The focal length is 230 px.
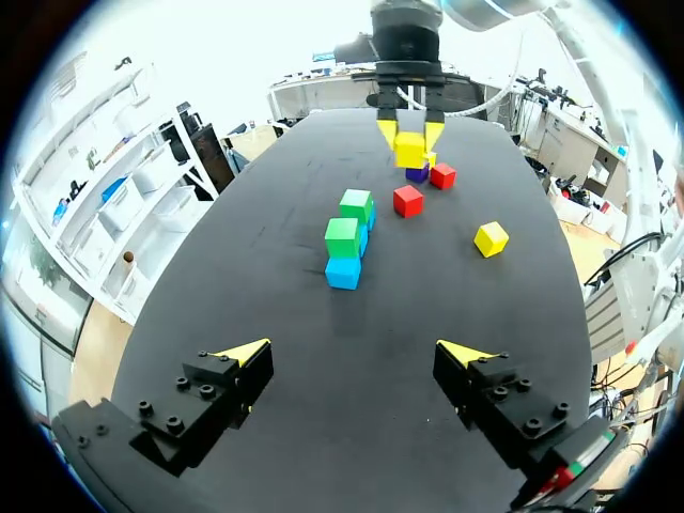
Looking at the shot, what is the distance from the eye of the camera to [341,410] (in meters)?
0.172

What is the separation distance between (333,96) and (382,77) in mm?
3076

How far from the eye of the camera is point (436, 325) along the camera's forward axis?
0.693 feet

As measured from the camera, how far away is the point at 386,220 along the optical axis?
30.9cm

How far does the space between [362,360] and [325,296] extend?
8.3 centimetres

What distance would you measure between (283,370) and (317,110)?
87.7cm

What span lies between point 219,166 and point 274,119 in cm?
138.3

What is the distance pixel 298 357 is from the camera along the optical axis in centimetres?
20.8

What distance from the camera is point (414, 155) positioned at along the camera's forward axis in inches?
8.17

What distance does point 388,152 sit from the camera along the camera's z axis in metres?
0.433

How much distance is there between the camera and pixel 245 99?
75.54 inches

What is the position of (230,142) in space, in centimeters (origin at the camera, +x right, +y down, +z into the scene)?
(-78.4, -76.4, 114.8)

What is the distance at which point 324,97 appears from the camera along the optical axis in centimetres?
250.4

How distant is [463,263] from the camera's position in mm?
251

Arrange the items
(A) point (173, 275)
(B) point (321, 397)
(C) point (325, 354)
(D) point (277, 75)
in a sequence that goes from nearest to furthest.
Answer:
(B) point (321, 397) → (C) point (325, 354) → (A) point (173, 275) → (D) point (277, 75)

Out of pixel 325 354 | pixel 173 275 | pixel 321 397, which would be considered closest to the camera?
pixel 321 397

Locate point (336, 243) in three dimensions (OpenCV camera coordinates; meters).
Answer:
(-0.016, -0.018, 0.222)

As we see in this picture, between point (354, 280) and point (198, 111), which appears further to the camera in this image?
point (198, 111)

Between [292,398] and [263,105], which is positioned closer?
[292,398]

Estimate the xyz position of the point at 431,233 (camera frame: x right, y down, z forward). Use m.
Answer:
(0.105, -0.037, 0.285)

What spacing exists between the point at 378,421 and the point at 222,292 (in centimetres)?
24.6

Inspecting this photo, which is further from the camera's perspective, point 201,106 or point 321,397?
point 201,106

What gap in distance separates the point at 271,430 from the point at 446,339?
19.5 cm
